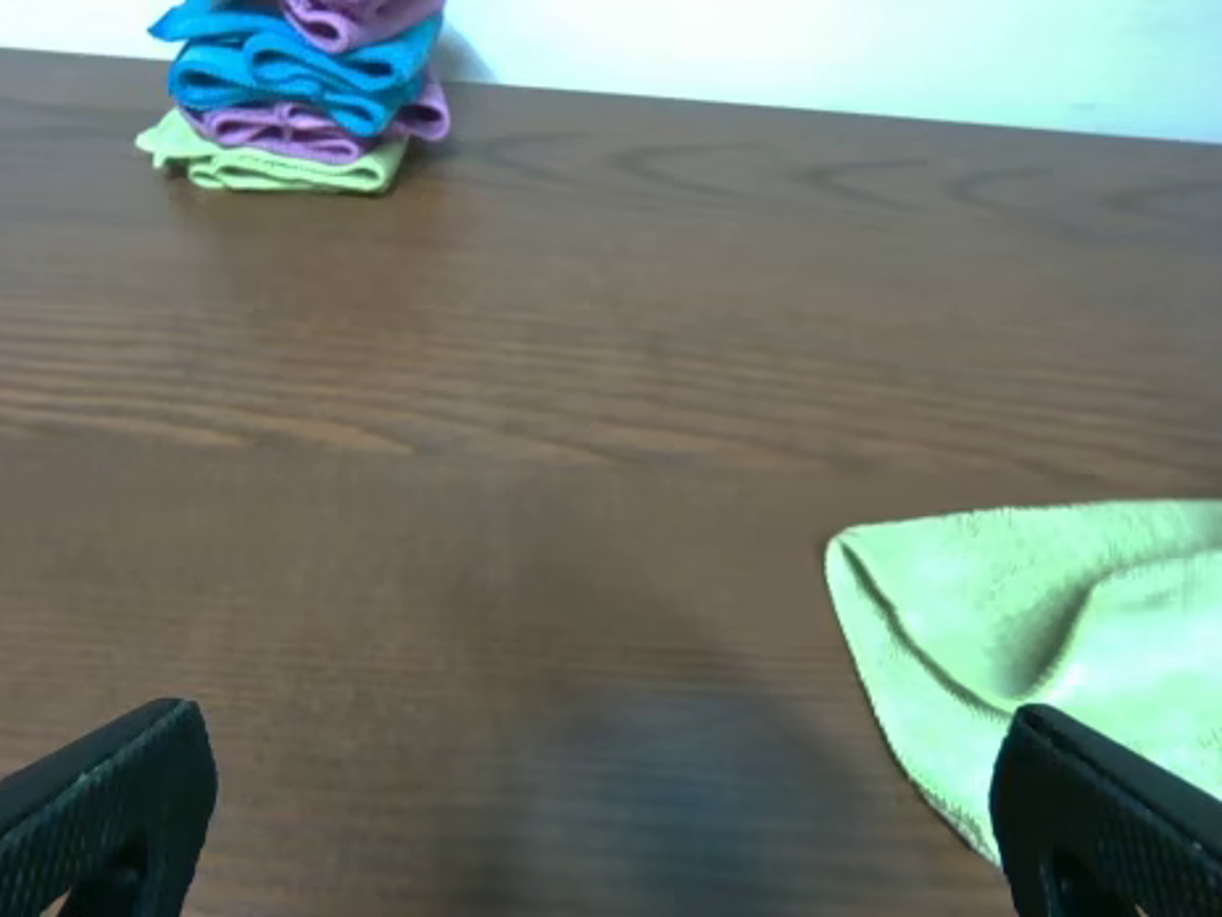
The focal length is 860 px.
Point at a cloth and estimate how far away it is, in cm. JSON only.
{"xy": [248, 169], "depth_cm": 43.7}
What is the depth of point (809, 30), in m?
0.57
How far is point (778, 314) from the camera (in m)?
0.41
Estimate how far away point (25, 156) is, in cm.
45.6
